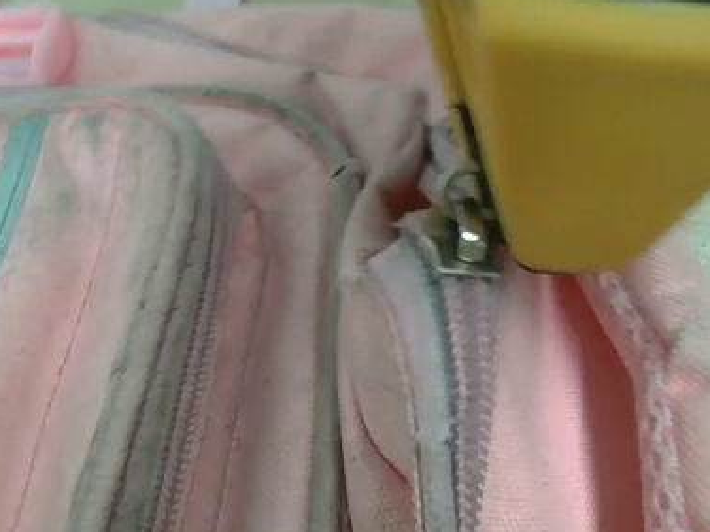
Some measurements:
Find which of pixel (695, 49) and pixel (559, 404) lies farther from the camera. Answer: Pixel (559, 404)
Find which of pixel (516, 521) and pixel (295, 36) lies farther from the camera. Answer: Pixel (295, 36)
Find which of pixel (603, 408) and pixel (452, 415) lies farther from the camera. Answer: Pixel (603, 408)
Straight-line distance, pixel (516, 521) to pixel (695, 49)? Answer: 66 millimetres
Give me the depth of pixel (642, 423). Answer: 101 millimetres
